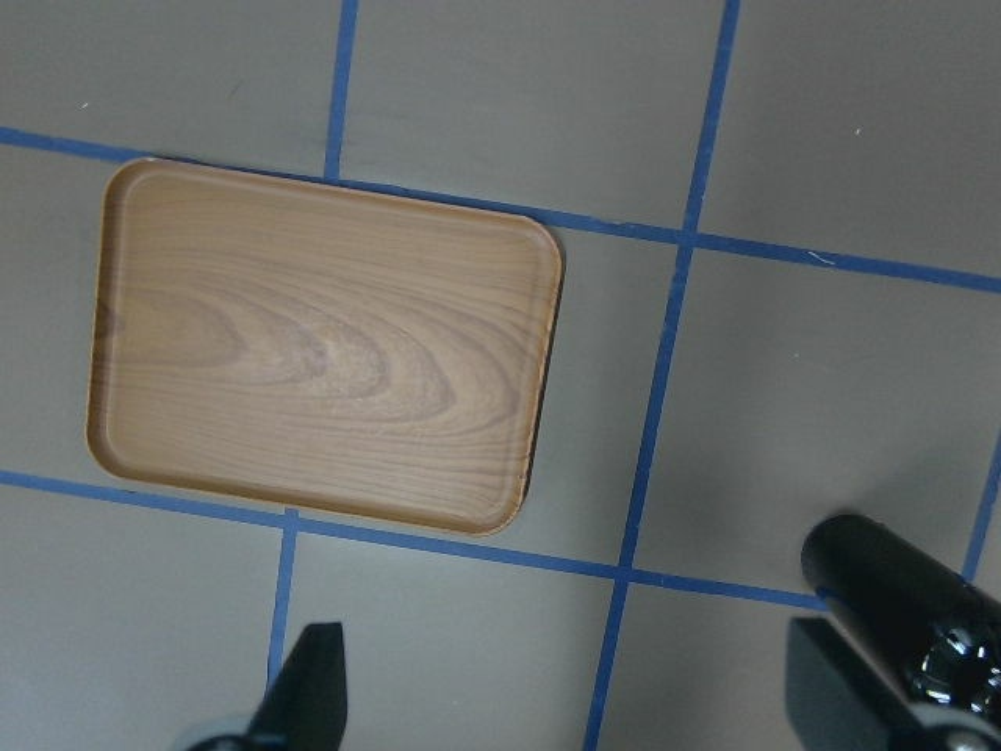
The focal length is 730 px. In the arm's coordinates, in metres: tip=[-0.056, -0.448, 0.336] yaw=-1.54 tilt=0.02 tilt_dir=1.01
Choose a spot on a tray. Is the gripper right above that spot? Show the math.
Tray: pixel (329, 348)
Spot straight below the gripper: (534, 409)
Offset right in the picture ≈ -0.143 m
Offset up in the picture ≈ 0.045 m
Picture right, in the arm's axes = (cos(yaw), sin(yaw)) = (cos(-1.54), sin(-1.54)) = (0.031, -1.000)
Picture up, in the arm's axes = (-sin(yaw), cos(yaw)) = (1.000, 0.031)
Move = offset right × picture right + offset up × picture up = -0.143 × (0.031, -1.000) + 0.045 × (1.000, 0.031) = (0.041, 0.144) m
New position = tip + move = (-0.056, -0.448) + (0.041, 0.144) = (-0.015, -0.304) m
Distance to move = √(0.041² + 0.144²) = 0.150 m
Lined up (within 0.02 m)? 0.150 ≥ 0.02, so no
